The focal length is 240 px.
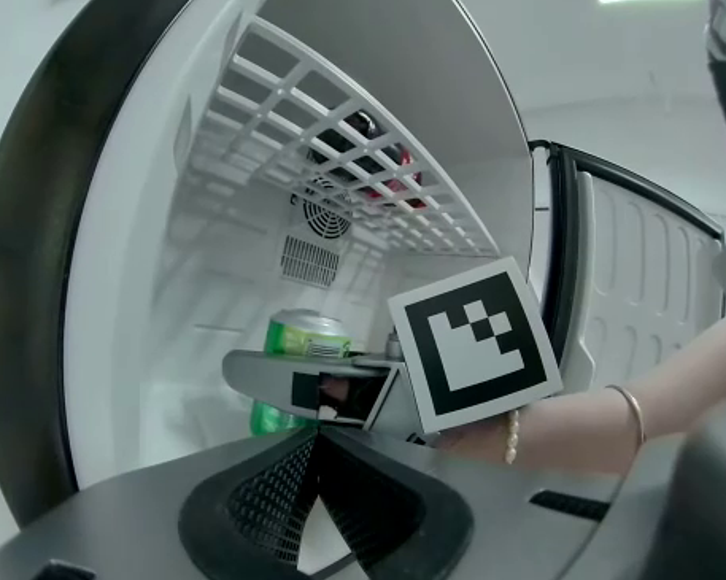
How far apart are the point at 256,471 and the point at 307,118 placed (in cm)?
35.4

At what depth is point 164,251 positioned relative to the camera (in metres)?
0.17

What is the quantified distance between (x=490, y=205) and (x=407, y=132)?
249mm

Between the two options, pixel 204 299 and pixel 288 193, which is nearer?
pixel 204 299

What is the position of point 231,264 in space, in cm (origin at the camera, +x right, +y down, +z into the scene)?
(-13.7, -2.9, 22.7)

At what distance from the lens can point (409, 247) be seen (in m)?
0.38

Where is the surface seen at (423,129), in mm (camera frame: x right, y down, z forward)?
(90, -223, 308)

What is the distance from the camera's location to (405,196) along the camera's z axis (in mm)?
222

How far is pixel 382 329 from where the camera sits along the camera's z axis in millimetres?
399

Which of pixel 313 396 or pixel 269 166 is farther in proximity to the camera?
pixel 269 166

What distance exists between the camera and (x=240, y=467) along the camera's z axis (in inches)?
2.25

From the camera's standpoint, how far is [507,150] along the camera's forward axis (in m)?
0.31

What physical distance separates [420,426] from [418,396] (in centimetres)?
1.5

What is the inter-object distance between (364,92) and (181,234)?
0.20 meters

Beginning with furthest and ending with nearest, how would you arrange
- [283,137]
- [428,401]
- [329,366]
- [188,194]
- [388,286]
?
[388,286] > [283,137] > [188,194] > [329,366] > [428,401]

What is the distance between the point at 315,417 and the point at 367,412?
2.7 cm

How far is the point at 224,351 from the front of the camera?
0.748 ft

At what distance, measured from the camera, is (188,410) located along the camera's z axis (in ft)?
0.65

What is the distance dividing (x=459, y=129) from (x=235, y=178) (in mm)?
293

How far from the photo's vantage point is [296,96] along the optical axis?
0.11 metres

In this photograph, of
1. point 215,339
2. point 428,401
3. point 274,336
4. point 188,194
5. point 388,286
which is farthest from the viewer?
point 388,286

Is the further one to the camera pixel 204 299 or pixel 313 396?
pixel 204 299

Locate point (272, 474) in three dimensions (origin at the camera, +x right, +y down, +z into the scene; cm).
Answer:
(-2.8, 6.1, 6.3)
